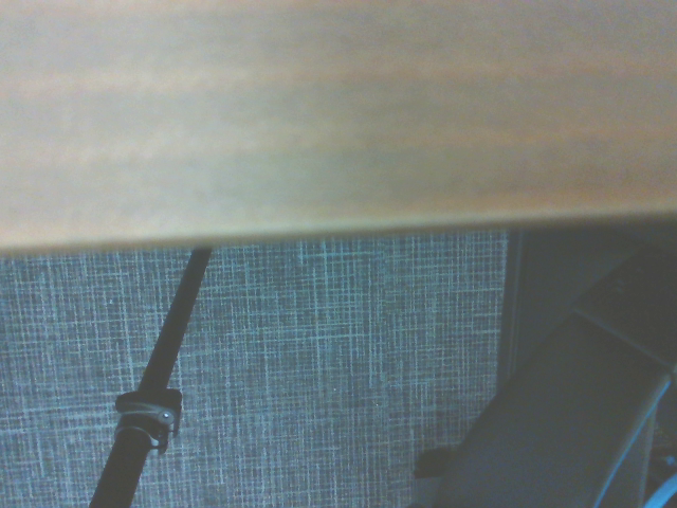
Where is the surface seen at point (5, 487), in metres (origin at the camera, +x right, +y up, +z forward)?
(-0.438, -0.314, 0.849)

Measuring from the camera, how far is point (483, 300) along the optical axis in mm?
844

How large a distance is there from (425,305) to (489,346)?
104mm

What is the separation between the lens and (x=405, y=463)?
875 millimetres

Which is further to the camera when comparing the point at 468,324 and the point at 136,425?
the point at 468,324

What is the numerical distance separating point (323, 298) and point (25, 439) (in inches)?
16.72

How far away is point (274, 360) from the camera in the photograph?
83.7 cm

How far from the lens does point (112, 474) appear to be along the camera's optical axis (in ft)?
1.30

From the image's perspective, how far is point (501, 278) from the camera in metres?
0.84

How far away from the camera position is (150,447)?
0.43 metres

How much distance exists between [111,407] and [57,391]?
0.229ft

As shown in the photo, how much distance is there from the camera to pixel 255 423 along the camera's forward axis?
2.790ft

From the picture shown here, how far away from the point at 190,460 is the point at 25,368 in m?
0.24

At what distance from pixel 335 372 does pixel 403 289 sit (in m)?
0.14

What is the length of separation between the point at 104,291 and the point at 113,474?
1.463ft

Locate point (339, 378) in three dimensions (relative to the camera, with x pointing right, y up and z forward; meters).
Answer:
(0.000, -0.171, 0.847)

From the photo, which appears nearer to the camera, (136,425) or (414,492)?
(136,425)

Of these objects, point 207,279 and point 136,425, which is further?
point 207,279

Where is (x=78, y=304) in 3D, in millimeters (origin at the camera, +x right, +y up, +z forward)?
(-325, -69, 806)

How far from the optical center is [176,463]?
853 mm

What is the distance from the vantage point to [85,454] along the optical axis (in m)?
0.85
